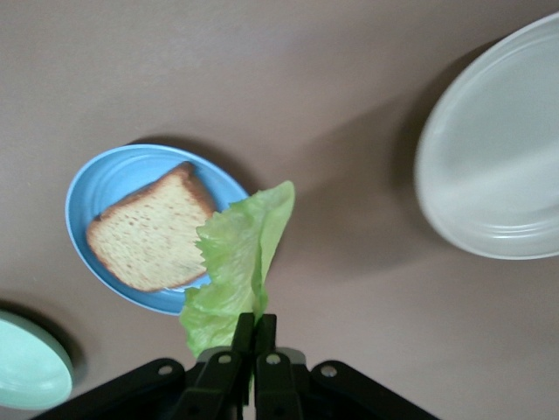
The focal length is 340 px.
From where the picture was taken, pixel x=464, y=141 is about 10.9 inches away.
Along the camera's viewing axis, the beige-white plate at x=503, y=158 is 11.2 inches out.
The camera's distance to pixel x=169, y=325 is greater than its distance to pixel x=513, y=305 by 2.6 inches.
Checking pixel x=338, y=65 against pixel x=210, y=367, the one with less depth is pixel x=210, y=367.
